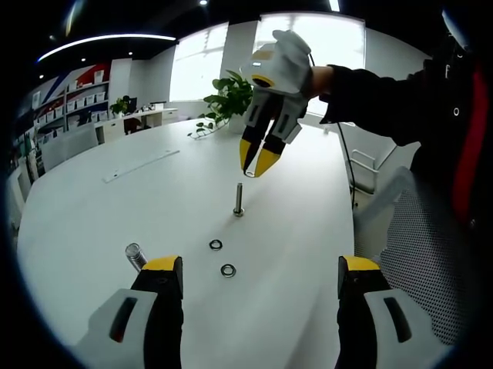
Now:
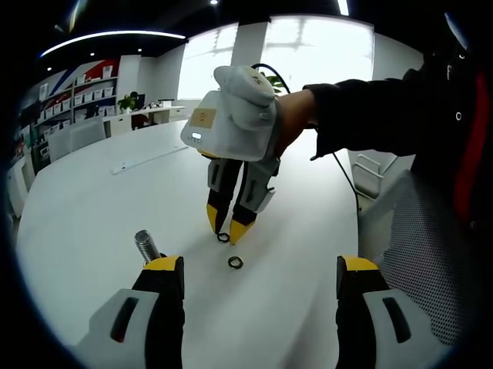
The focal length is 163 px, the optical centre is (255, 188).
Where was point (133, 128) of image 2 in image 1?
[126, 133]
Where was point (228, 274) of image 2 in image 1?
[222, 280]
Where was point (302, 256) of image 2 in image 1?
[297, 259]
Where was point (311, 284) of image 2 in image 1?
[307, 288]
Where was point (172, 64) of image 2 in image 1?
[163, 66]
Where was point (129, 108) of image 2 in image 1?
[121, 113]
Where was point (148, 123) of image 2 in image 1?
[141, 127]
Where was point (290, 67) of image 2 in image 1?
hidden
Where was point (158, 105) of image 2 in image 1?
[150, 108]
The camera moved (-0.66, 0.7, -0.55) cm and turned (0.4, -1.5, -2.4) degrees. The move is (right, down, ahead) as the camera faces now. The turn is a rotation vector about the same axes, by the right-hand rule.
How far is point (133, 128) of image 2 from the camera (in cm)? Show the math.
Same point in image 1: (126, 133)
Lens distortion: too large to triangulate
Estimated depth ≈ 268.6 cm
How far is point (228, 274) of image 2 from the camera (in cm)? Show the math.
Same point in image 1: (222, 280)
Lens distortion: too large to triangulate
Estimated depth ≈ 17.8 cm
